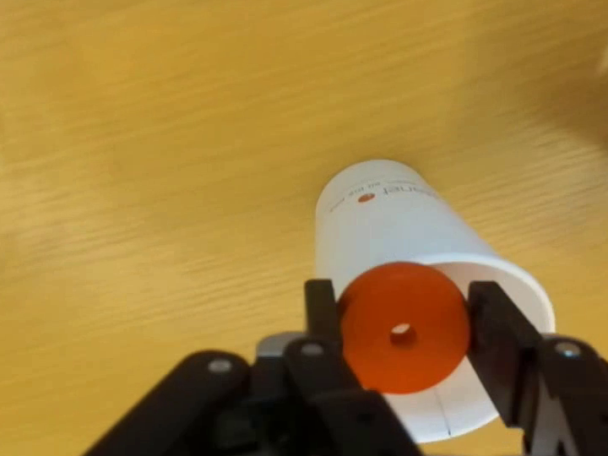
Q: Can you tell me whether the white cup near <377, 225> or the orange disc near <390, 301> is closer to the camera?
A: orange disc
Q: Can you tell me whether the point at <38, 442> or the point at <397, 191> is closer to the camera?
A: point at <397, 191>
Q: Can you tell me whether the point at <58, 119> or the point at <550, 225> is closer to the camera?
A: point at <58, 119>
